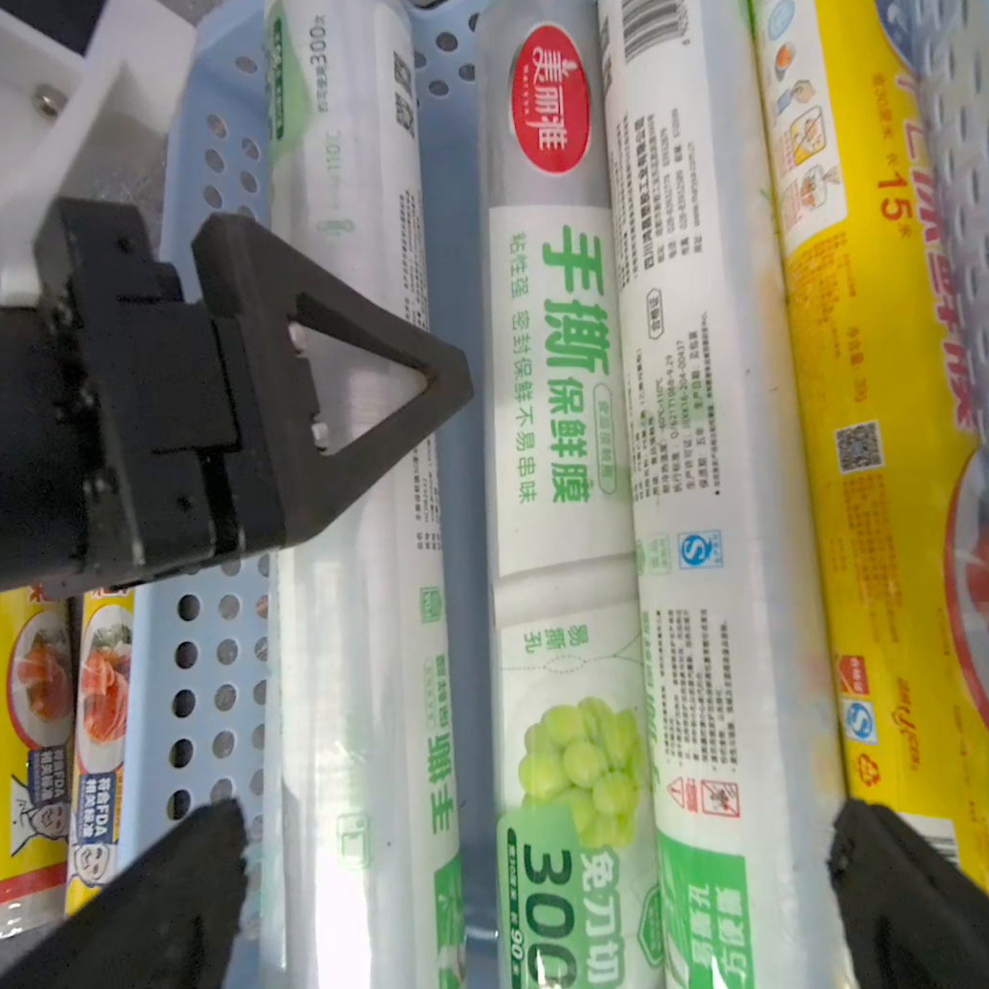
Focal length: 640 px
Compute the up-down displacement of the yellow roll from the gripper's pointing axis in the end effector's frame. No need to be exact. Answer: up by 3 centimetres
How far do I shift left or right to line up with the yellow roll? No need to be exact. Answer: right by 9 centimetres
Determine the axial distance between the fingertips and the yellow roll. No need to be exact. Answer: 8 centimetres
